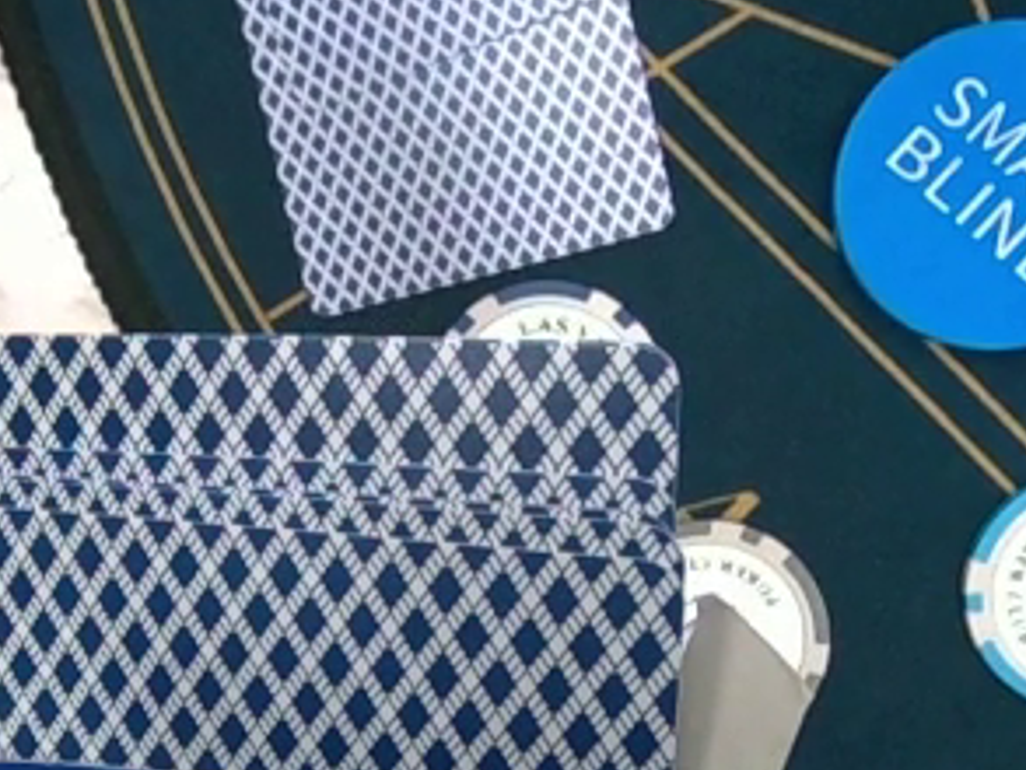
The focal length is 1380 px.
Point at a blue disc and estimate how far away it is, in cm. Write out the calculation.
Position in the image: (1006, 183)
Opposite edges: (1008, 22), (1008, 348)
Size in pixels = 348 - 22 = 326 px
Actual size ≈ 5.0 cm
Distance from the camera = focal length · actual size / size in pixels = 1380 · 5.0 / 326 = 21.2 cm
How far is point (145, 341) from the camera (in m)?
0.102
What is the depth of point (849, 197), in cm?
21.7
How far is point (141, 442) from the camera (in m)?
0.102
